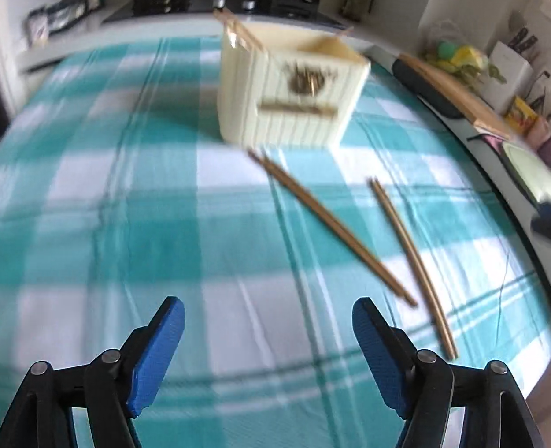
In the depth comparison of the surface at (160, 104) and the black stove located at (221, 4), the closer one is the surface at (160, 104).
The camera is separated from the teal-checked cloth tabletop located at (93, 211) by 22.7 cm.
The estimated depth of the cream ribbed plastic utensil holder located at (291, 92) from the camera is 26.6 cm.
